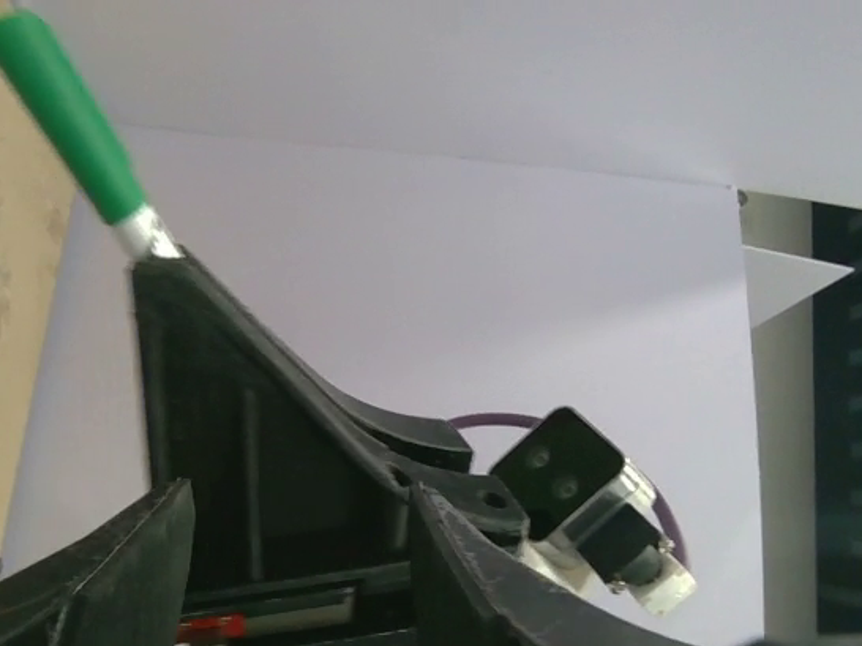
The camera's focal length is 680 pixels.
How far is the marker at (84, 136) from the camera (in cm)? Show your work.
Real span ≈ 1.1 cm
Edge pixels: (59, 154), (107, 121)
Span in pixels = √((107 - 59)² + (154 - 121)²) = 58 px
Depth = focal length · real span / span in pixels = 680 · 1.1 / 58 = 12.9 cm
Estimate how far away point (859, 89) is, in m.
0.71
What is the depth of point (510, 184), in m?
0.94
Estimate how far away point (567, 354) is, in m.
0.89
